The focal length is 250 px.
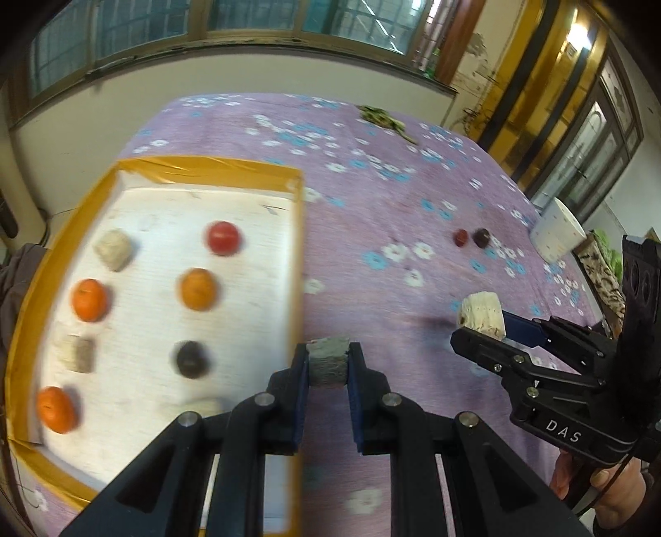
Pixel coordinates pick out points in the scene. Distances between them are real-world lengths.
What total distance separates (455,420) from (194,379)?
160 millimetres

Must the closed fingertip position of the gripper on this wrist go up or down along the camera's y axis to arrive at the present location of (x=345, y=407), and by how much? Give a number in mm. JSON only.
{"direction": "down", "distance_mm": 53}

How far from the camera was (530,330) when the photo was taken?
0.137 meters

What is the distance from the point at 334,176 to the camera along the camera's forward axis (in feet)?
1.040

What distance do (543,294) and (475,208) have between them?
18.8 cm

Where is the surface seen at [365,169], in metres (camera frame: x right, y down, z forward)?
(0.058, -0.168, 0.343)

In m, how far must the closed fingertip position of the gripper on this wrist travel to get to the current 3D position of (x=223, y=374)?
0.082

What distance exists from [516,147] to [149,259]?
1.639 metres

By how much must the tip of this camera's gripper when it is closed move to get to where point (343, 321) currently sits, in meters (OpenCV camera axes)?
(0.015, -0.005, 0.075)

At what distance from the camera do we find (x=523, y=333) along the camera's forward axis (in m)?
0.142

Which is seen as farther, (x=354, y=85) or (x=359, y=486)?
(x=354, y=85)

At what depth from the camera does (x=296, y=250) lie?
20.2 cm

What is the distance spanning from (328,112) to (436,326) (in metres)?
0.488

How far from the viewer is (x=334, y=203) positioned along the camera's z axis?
28.3cm

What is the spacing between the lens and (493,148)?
1104mm

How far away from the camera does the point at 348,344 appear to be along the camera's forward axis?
4.51 inches

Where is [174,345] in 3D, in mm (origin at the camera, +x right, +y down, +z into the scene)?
(-111, 45, 159)

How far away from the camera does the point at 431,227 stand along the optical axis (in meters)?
0.300

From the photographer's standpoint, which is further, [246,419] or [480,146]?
[480,146]

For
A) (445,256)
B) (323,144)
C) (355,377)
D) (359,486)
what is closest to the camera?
(355,377)

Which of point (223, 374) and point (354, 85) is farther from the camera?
point (354, 85)

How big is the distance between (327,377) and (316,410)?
2.70 inches

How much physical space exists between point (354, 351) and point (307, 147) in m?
0.343

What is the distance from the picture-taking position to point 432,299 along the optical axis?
23.7cm

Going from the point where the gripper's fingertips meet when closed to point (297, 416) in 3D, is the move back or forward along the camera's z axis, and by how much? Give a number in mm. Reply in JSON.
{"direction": "back", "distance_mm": 57}

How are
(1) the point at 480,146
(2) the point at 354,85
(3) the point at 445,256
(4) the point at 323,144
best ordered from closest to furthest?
(3) the point at 445,256 → (4) the point at 323,144 → (2) the point at 354,85 → (1) the point at 480,146

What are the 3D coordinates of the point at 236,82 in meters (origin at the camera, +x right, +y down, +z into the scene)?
(-0.412, -0.923, 0.832)
